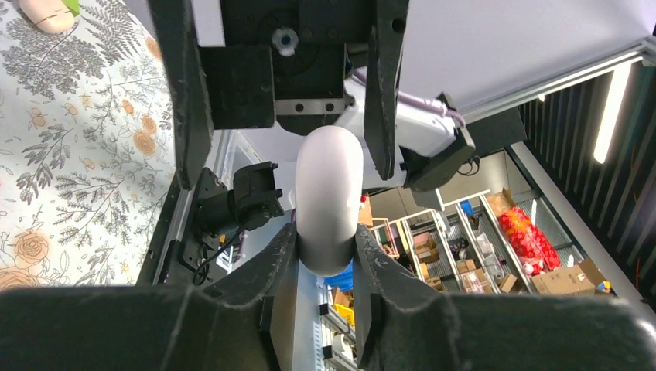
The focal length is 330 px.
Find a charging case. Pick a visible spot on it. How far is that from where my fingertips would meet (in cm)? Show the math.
Where the fingertips would meet: at (324, 231), depth ≈ 14.9 cm
Charging case: at (328, 201), depth ≈ 11.4 cm
Ahead = object depth - fingertip depth = 11.4 - 14.9 = -3.5 cm
Right of the fingertips ≈ 0.2 cm
Down from the fingertips ≈ -1.5 cm
Straight-line distance = √(ahead² + right² + down²) = √((-3.5)² + 0.2² + (-1.5)²) = 3.8 cm
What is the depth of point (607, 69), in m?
0.760
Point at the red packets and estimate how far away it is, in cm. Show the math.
Position in the image: (527, 239)
Opposite edges: (507, 210), (547, 269)
Span in pixels = √((547 - 507)² + (269 - 210)²) = 71 px
Actual span ≈ 74.8 cm
Distance = focal length × actual span / span in pixels = 330 × 74.8 / 71 = 347.7 cm
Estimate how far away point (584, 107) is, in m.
3.280
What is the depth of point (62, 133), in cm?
37.1
